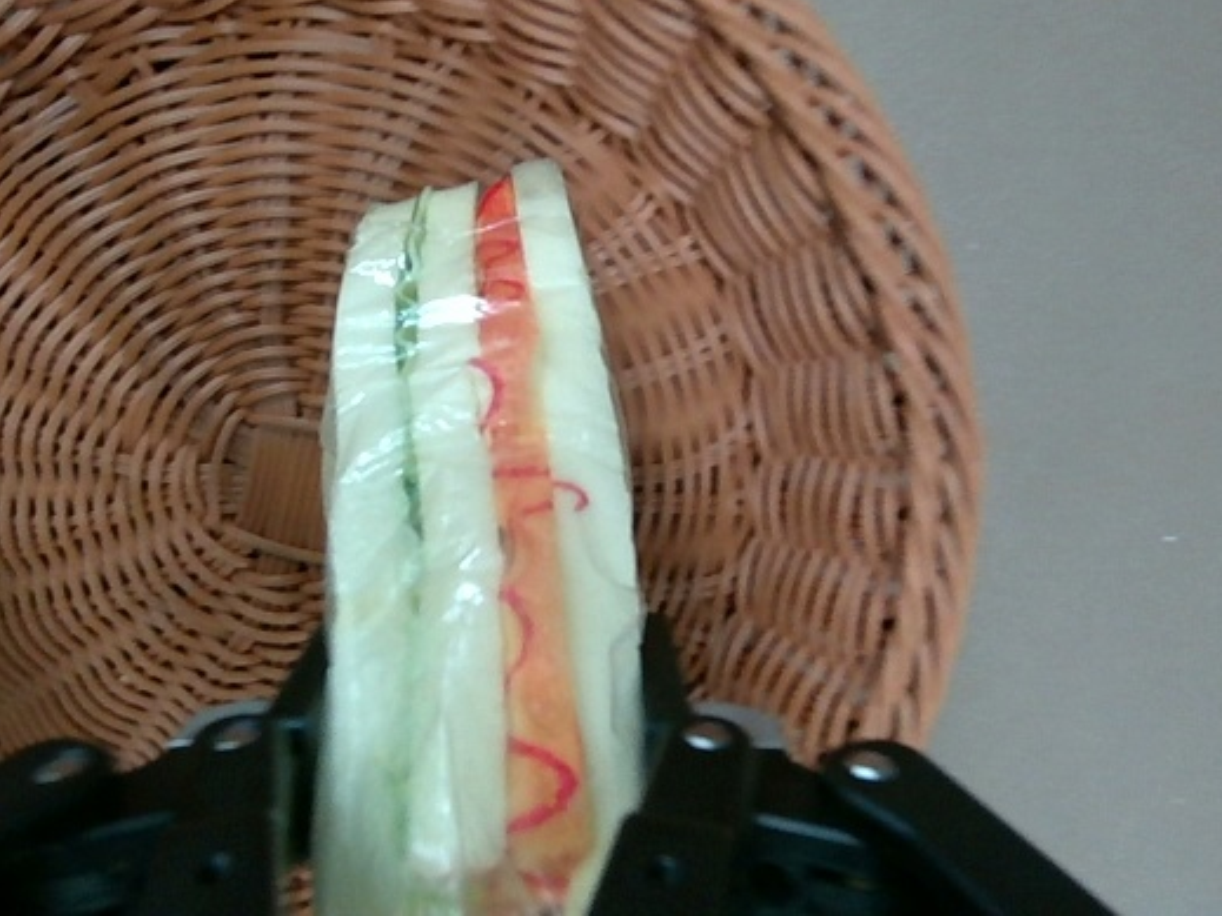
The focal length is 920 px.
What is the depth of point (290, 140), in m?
0.213
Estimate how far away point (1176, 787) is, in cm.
24.1
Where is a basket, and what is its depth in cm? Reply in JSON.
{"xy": [90, 257], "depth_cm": 21.6}
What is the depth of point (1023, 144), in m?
0.220
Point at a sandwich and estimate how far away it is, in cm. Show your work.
Position in the image: (481, 493)
Endpoints: (328, 538), (632, 538)
Apparent span = 632 - 328 = 304 px
True span: about 4.8 cm
Distance from the camera = focal length * true span / apparent span = 920 * 4.8 / 304 = 14.5 cm
